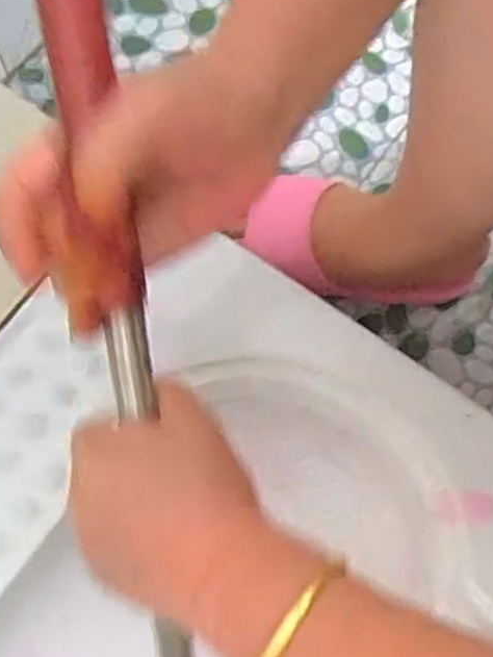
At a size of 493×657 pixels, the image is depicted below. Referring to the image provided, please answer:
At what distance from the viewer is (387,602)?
27.5cm

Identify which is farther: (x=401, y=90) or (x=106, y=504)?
(x=401, y=90)

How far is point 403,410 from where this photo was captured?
19.18 inches

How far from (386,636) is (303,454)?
0.721 feet

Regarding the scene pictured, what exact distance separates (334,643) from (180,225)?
17.5 cm

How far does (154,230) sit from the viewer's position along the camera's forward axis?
12.58 inches

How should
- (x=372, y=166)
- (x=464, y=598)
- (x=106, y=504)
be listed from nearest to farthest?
(x=106, y=504), (x=464, y=598), (x=372, y=166)

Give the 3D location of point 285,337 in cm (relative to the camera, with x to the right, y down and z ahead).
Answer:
(2.5, 0.7, 49.3)

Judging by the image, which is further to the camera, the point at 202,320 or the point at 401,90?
the point at 401,90

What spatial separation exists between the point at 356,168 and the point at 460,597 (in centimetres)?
37.7

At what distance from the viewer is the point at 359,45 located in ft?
1.117

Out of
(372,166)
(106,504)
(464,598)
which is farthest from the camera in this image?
(372,166)

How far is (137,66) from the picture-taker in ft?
2.280

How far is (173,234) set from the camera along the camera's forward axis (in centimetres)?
32.5

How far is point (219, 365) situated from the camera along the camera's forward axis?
48.5 cm

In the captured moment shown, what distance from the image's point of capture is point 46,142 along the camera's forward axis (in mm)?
300

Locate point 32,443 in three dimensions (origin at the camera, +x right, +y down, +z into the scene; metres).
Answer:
(-0.132, 0.071, 0.467)

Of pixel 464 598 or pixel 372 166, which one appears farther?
pixel 372 166

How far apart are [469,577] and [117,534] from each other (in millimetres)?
251

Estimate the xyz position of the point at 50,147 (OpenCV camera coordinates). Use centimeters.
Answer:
(-7.6, -7.0, 29.9)

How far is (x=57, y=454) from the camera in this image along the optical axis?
468 mm

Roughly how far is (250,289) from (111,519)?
211mm

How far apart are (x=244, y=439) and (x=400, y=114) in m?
0.377
